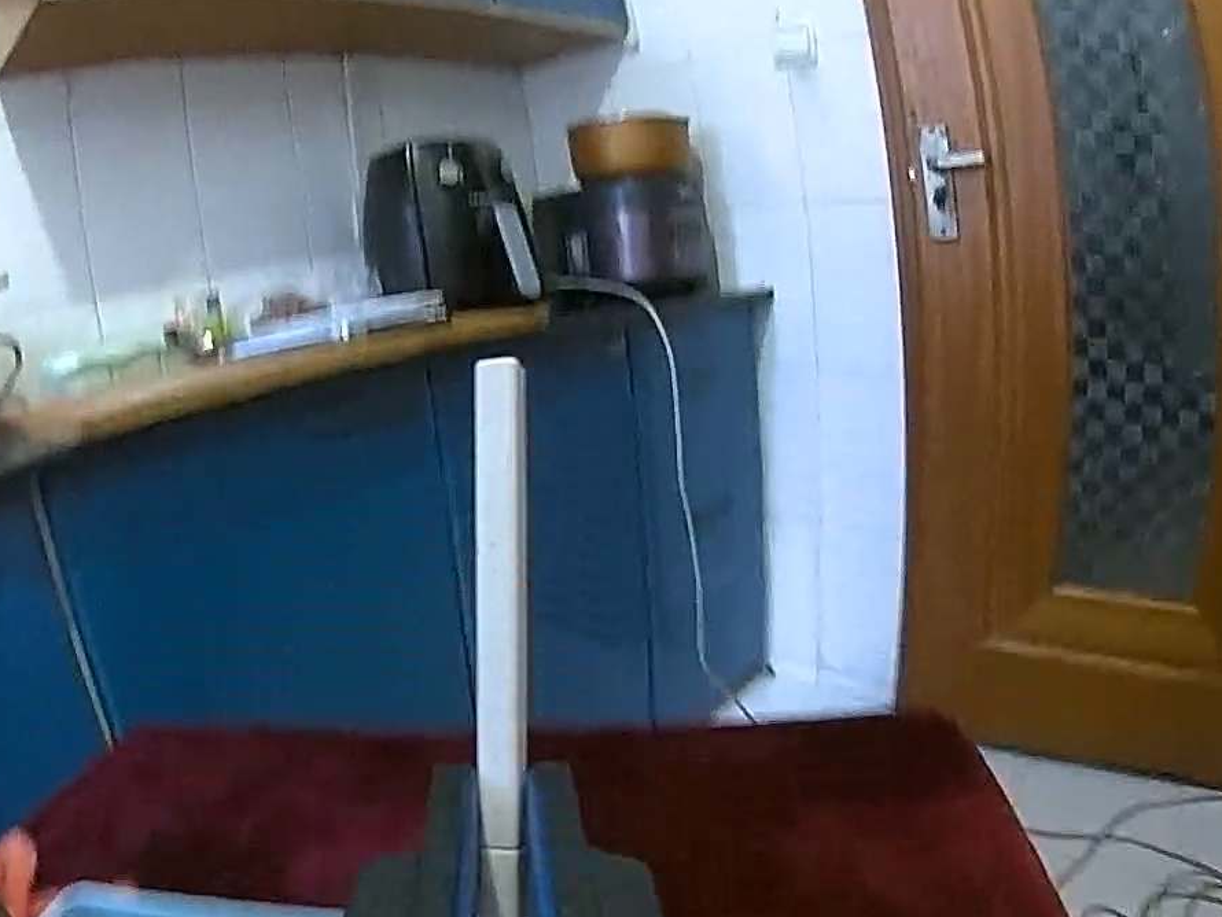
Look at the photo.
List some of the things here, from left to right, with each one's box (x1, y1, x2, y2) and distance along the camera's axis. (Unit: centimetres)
- black air fryer: [362, 139, 544, 310]; 116.9 cm
- brown bowl: [568, 113, 692, 183]; 128.3 cm

